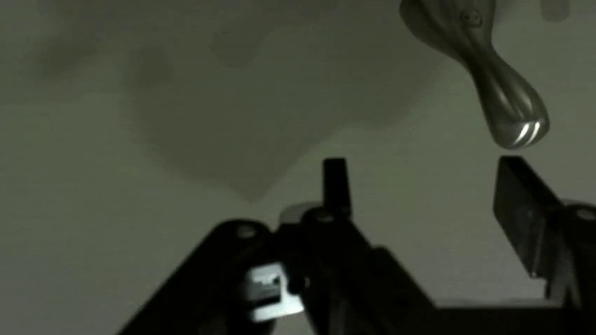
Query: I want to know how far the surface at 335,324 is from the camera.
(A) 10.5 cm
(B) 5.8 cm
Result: A
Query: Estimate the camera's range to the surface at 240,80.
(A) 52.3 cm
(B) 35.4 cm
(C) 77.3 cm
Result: B
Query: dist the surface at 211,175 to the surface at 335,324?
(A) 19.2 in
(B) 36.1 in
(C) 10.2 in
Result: C
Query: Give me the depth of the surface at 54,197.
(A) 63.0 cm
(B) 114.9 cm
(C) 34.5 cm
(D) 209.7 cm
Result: C
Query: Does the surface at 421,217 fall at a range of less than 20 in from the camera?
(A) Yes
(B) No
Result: A
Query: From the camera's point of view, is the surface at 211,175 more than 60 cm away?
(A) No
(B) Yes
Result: A
